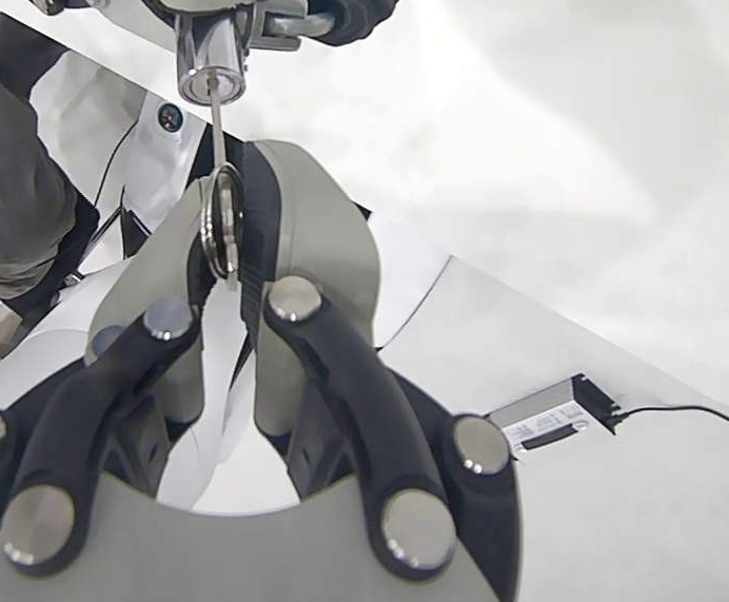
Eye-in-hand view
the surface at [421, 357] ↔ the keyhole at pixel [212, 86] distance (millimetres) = 1351
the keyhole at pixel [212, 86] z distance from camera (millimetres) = 117
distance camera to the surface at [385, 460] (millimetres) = 73
